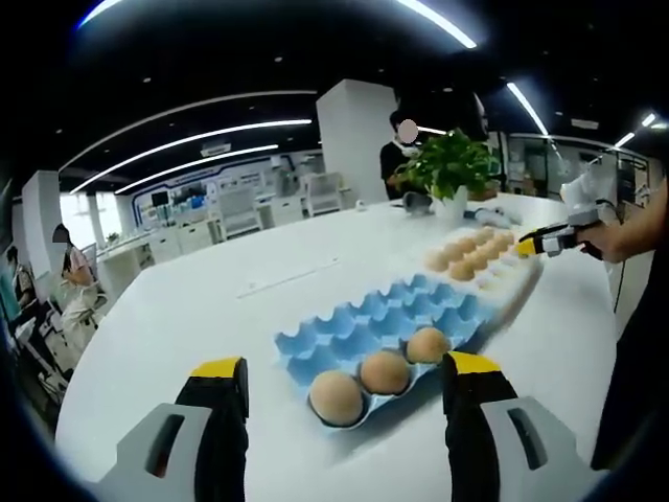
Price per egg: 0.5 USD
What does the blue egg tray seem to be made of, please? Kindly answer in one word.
Plastic

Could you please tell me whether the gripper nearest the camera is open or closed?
The gripper is open.

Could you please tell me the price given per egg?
The price given is 0.5 USD per egg.

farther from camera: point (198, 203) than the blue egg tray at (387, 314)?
Yes.

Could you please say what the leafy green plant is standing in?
The leafy green plant is in a white pot.

